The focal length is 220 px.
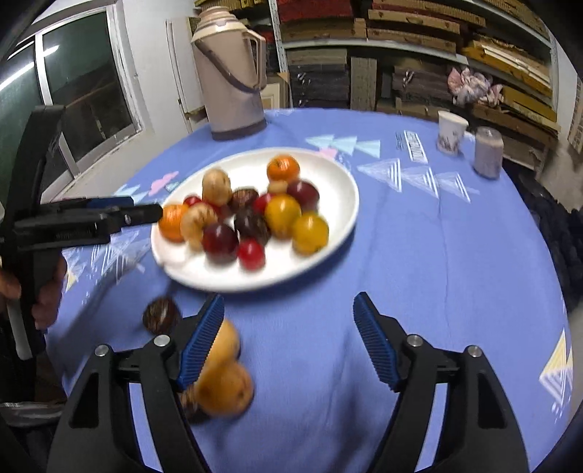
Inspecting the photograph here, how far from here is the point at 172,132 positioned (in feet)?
4.311

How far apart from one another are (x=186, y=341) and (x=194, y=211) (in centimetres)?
17.4

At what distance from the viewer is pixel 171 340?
0.234 ft

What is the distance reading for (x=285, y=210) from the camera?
22.3 centimetres

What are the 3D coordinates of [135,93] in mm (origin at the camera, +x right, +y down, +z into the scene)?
(-996, -953, 965)

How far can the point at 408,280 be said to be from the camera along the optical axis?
7.60 inches

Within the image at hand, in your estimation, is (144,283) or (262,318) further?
(144,283)

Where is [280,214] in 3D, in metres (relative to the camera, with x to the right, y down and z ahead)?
(-0.008, -0.025, 0.222)

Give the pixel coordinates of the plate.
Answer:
(328, 226)

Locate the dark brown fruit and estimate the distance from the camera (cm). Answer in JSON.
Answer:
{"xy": [161, 315], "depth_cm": 17.4}

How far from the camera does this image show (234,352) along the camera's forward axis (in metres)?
0.152

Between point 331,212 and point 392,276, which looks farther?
point 331,212

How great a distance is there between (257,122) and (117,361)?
0.589 meters

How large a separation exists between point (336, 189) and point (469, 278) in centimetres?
19.5

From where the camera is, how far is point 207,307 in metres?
0.099

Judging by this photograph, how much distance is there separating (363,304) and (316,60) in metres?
1.509

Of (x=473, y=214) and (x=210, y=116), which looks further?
(x=210, y=116)

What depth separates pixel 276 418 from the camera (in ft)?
0.410

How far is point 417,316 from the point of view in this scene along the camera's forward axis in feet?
0.544
